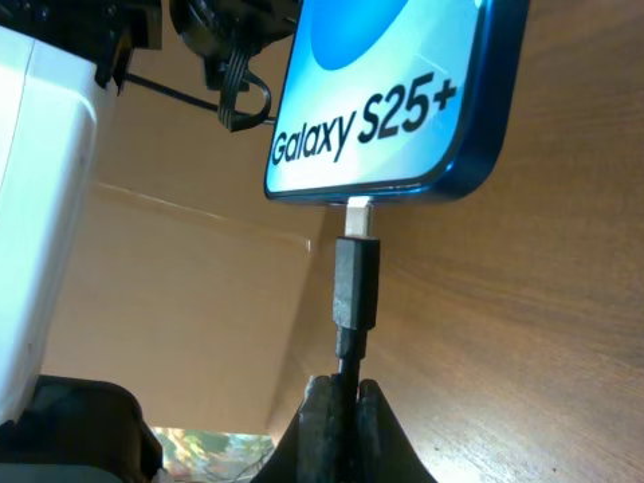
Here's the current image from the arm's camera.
Q1. What's the z-distance of the spot at pixel (187, 66) from the camera (centimetres)?
A1. 75.0 cm

Q2. I want to know how far the spot at pixel (403, 40) is from the camera. (in centimetres)
A2. 7.2 cm

Q3. Estimate the distance between the camera and the spot at pixel (565, 243). (in centimetres)
A3. 35.3 cm

Q4. In this image, is the spot at pixel (393, 434) over 20 cm away from the camera? Yes or no?
A4. no

